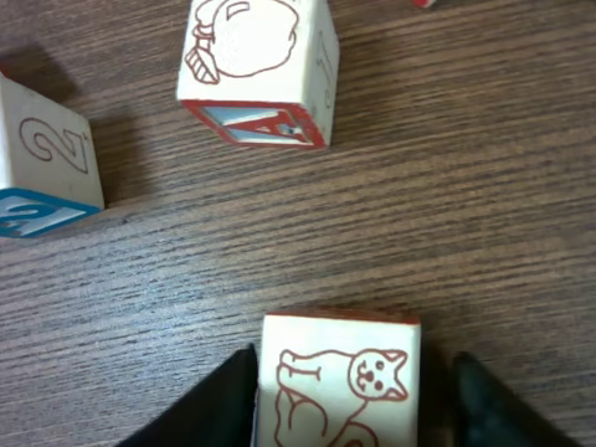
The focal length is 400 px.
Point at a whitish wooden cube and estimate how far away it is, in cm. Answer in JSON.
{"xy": [339, 358], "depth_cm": 7.5}
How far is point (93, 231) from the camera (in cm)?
12.1
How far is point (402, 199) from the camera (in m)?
0.111
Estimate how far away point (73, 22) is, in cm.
13.2
